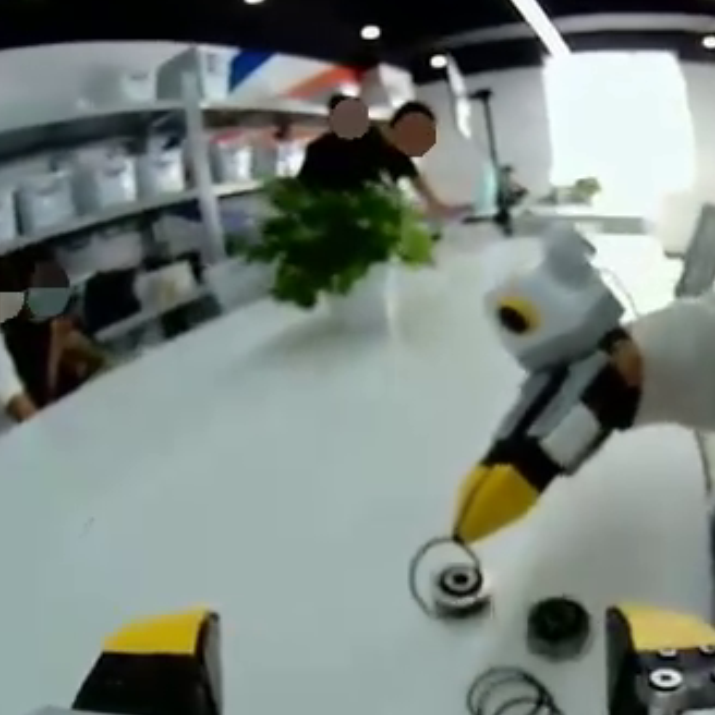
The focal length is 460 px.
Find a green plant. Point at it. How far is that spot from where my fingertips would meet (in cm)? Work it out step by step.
Where the fingertips would meet: at (414, 615), depth ≈ 11.6 cm
Green plant: at (323, 240), depth ≈ 78.1 cm
Forward = object depth - fingertip depth = 78.1 - 11.6 = 66.5 cm
Right of the fingertips ≈ -14.2 cm
Down from the fingertips ≈ -33.8 cm
Total distance = √(forward² + right² + down²) = √(66.5² + (-14.2)² + (-33.8)²) = 75.9 cm
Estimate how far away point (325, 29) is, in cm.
312.9
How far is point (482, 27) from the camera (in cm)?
345.3
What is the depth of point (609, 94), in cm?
389.0
